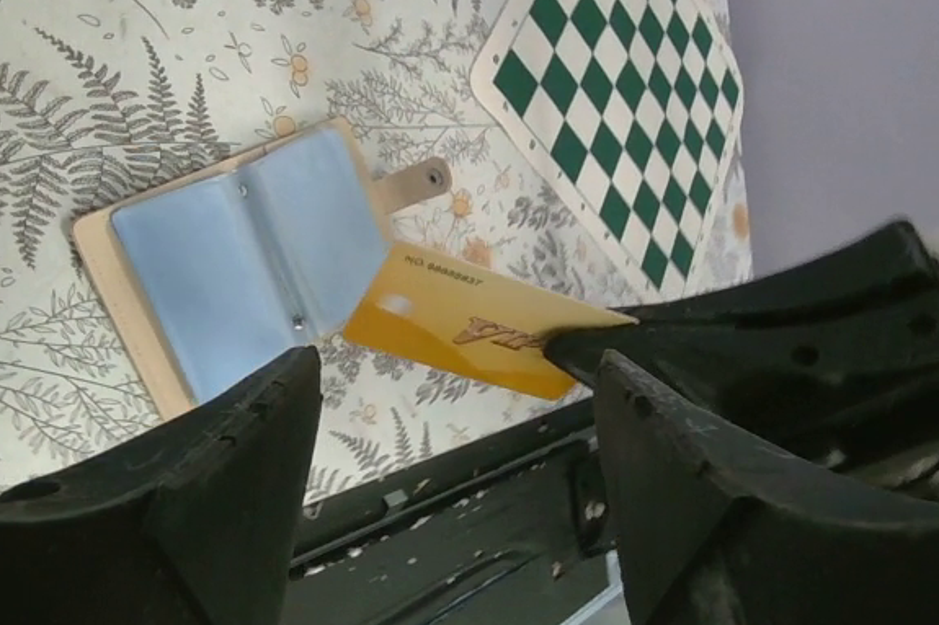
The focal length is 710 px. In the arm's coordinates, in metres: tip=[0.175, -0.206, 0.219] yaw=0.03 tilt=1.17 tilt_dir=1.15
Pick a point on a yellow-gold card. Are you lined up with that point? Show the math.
Yellow-gold card: pixel (448, 315)
Going straight down, the gripper lands at: (100, 354)
Gap right in the image ≈ 0.053 m
Gap up in the image ≈ 0.014 m
Image right, in the arm's axes = (cos(yaw), sin(yaw)) = (cos(0.03), sin(0.03)) = (1.000, 0.030)
Image up, in the arm's axes = (-sin(yaw), cos(yaw)) = (-0.030, 1.000)
Move = gap right × image right + gap up × image up = 0.053 × (1.000, 0.030) + 0.014 × (-0.030, 1.000) = (0.053, 0.016) m
New position = tip + move = (0.175, -0.206) + (0.053, 0.016) = (0.228, -0.190) m
Length of the move = √(0.053² + 0.016²) = 0.055 m
Lined up (within 0.02 m)? 0.055 ≥ 0.02, so no
